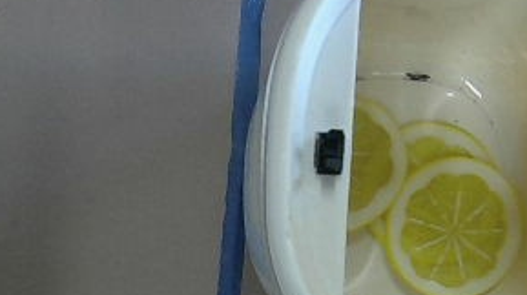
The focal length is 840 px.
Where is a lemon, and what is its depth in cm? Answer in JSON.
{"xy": [451, 223], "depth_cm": 35.7}
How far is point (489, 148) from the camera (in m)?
0.36
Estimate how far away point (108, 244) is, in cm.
35.9
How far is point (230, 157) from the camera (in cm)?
35.9
